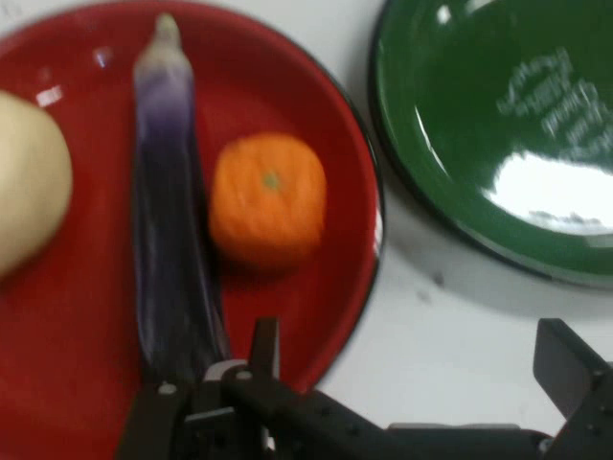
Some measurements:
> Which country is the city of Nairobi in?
Kenya
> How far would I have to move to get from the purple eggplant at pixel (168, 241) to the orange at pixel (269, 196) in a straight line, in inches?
Around 2.0 inches
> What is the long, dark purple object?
An eggplant
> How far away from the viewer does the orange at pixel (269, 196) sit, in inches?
Around 9.8 inches
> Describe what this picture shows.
A red plate holding an eggplant, a round orange item and a pale rounded item sits beside a green plate on a white surface, with dark gripper parts at the bottom edge.
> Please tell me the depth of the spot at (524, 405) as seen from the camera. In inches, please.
Around 10.8 inches
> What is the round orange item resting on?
A red plate
